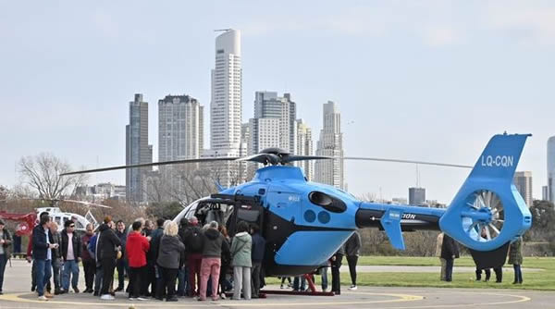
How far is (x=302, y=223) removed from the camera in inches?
911

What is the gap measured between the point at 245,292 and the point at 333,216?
2539mm

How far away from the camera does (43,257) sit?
2230 centimetres

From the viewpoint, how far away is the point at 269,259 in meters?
23.5

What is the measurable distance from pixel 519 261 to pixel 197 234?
35.1ft

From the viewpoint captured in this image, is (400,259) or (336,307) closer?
(336,307)

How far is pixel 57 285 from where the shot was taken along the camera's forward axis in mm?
23531

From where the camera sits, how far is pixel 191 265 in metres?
23.0

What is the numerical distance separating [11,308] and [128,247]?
3613 mm

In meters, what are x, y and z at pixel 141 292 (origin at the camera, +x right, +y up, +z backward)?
(-2.95, -2.99, -22.56)

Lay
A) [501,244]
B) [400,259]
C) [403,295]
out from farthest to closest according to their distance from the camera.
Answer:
[400,259] > [403,295] > [501,244]

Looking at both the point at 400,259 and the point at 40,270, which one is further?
the point at 400,259

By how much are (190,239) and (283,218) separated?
2181mm

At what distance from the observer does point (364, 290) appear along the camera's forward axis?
26.8m

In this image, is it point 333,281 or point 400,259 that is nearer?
point 333,281

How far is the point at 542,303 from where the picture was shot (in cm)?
2164

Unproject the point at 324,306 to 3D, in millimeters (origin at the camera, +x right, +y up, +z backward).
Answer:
(917, -2987, -20453)

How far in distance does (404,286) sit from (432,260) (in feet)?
66.4

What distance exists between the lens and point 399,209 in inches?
880

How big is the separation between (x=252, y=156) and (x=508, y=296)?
6.70 meters

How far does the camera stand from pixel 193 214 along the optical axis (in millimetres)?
24703

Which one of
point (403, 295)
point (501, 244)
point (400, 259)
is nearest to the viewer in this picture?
point (501, 244)

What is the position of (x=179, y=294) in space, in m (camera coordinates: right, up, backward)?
(-2.21, -3.17, -23.55)
